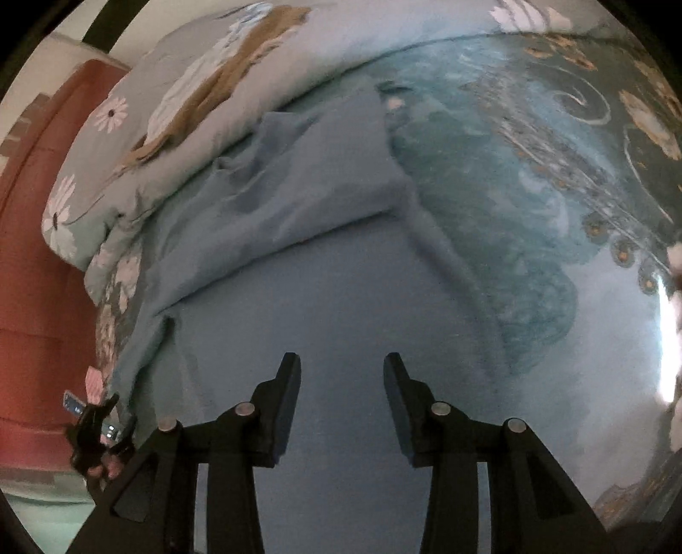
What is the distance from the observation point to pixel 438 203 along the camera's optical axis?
14.3 cm

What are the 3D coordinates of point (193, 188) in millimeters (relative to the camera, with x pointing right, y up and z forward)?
(-206, 143, 307)

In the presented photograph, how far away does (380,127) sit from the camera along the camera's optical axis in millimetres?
175

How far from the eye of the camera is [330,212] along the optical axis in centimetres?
18.1

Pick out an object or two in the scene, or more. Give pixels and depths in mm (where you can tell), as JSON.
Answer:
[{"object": "pale floral duvet", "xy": [153, 79]}, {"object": "red-brown headboard", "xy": [33, 255]}, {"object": "plain blue garment", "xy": [323, 272], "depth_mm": 175}]

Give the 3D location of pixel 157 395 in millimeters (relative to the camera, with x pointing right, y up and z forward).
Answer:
(-245, -142, 268)

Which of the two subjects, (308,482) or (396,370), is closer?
(396,370)

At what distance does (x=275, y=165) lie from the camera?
0.22m

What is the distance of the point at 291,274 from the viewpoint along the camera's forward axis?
0.19m

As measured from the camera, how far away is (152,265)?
0.33m

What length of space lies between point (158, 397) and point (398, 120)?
413 mm

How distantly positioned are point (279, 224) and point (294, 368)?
0.14m

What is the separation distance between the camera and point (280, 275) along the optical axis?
0.19 m

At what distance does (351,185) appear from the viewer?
0.18m

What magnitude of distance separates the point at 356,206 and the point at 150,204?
377 mm

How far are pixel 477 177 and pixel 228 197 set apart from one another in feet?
0.79

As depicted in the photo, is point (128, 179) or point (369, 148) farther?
point (128, 179)
